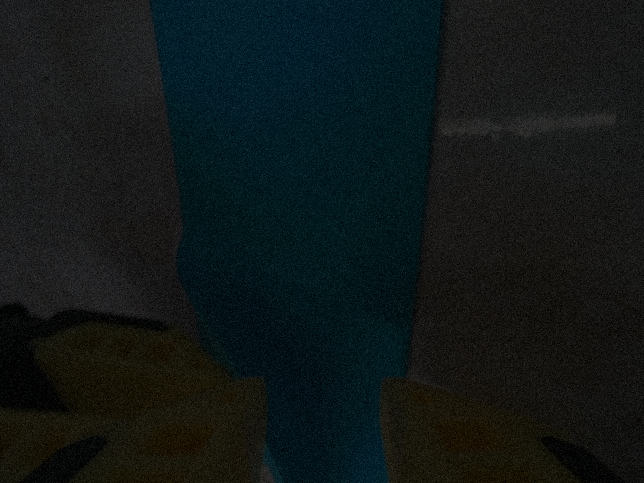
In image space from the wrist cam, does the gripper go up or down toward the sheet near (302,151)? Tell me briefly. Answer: Move the hand up.
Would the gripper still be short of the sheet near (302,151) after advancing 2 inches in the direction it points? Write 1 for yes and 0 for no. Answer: 0
